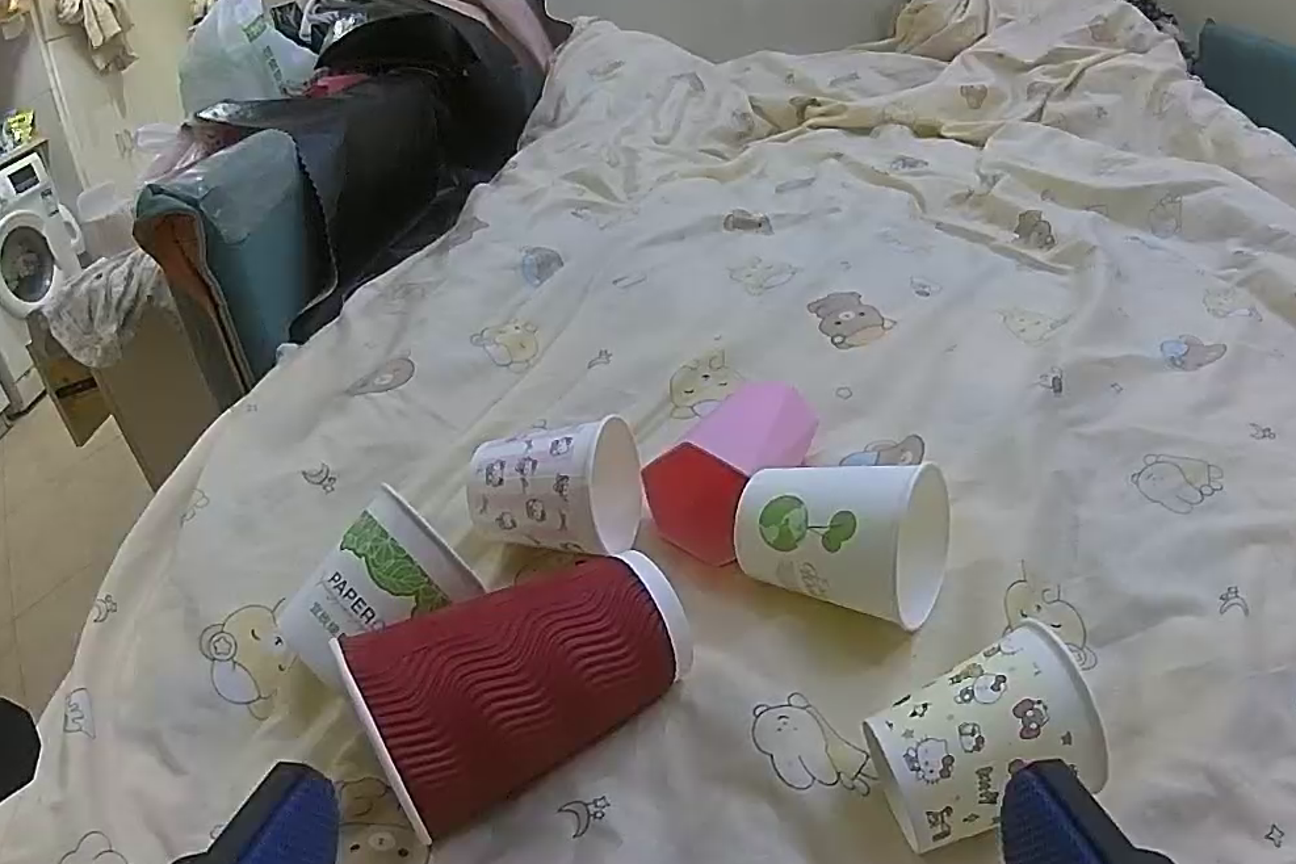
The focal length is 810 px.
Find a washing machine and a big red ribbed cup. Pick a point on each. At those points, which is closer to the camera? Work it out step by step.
Washing machine: pixel (4, 238), depth ≈ 187.6 cm
Big red ribbed cup: pixel (478, 695), depth ≈ 27.8 cm
Compare the depths: 27.8 < 187.6
Closer to the camera: big red ribbed cup
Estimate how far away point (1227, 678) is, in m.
0.289
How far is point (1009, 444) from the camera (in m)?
0.415
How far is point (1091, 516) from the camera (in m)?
0.375
